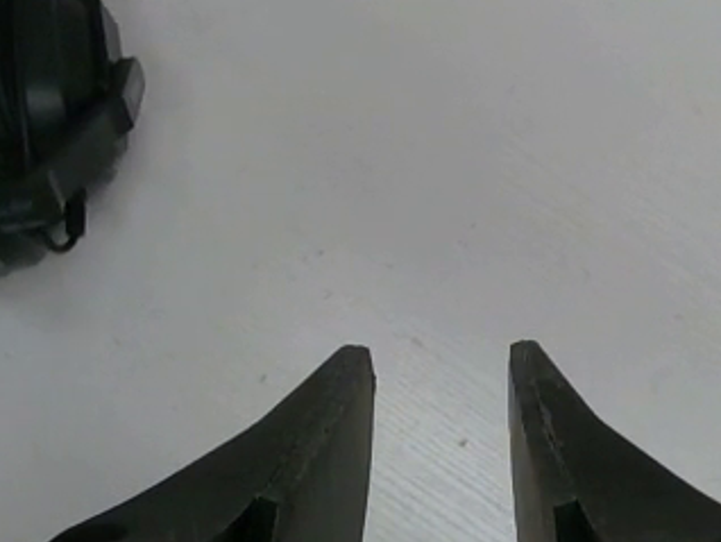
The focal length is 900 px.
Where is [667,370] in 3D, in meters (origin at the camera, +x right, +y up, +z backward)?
(0.138, -0.045, -0.390)

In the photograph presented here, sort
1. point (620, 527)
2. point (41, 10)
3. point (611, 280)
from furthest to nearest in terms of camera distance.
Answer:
1. point (611, 280)
2. point (41, 10)
3. point (620, 527)

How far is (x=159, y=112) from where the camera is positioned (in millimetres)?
407

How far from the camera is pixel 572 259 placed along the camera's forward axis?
1.319ft

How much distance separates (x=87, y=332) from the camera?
377 millimetres

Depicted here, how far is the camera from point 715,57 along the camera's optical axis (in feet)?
1.441

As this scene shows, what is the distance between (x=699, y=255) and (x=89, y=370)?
27.3 cm

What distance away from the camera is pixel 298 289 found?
0.388 meters

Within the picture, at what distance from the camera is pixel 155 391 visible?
1.222 ft

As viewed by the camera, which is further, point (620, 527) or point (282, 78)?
point (282, 78)

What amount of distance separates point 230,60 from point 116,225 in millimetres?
92

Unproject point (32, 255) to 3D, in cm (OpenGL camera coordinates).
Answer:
(-12.7, 0.6, -36.6)

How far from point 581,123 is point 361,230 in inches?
4.73

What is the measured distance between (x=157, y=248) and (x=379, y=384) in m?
0.109

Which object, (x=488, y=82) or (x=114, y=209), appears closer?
(x=114, y=209)

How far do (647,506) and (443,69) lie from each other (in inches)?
14.39

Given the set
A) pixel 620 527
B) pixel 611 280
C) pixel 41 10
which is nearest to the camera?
pixel 620 527

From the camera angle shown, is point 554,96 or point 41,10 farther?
point 554,96

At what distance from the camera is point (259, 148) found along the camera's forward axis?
1.331ft

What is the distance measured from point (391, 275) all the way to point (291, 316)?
46mm

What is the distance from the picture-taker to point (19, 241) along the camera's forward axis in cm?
34.5

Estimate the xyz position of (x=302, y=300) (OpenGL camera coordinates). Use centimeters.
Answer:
(-2.4, -1.2, -38.7)

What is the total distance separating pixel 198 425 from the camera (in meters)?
0.370
